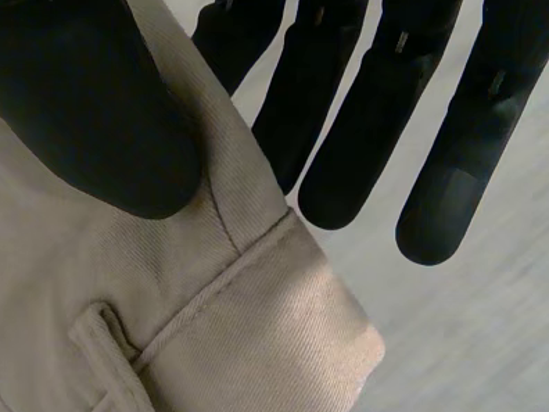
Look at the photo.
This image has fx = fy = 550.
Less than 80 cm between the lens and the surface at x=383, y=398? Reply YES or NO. YES.
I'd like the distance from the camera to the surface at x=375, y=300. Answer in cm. 49.6 cm, roughly.
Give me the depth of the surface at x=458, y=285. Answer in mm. Its depth is about 489 mm.
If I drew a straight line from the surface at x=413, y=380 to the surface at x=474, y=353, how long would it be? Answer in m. They're about 0.059 m apart.
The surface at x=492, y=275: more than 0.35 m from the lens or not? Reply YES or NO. YES.
